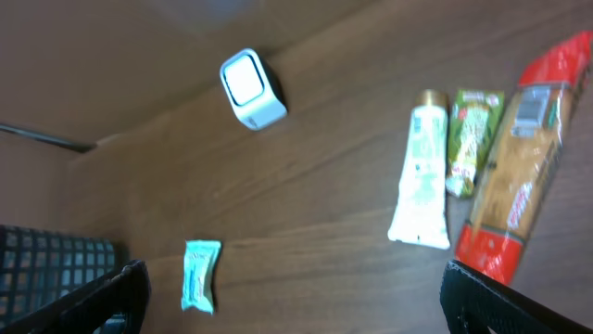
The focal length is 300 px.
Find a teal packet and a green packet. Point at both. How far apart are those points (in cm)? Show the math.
Teal packet: at (202, 250), depth ≈ 57.9 cm
Green packet: at (476, 111), depth ≈ 37.6 cm
Difference across the image ≈ 46.8 cm
Depth difference = 57.9 − 37.6 = 20.3 cm
Total distance = √(difference across the image² + depth difference²) = √(46.8² + 20.3²) = 51.0 cm
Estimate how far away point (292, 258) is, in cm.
50.9
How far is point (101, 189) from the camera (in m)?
0.861
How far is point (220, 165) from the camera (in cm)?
64.5
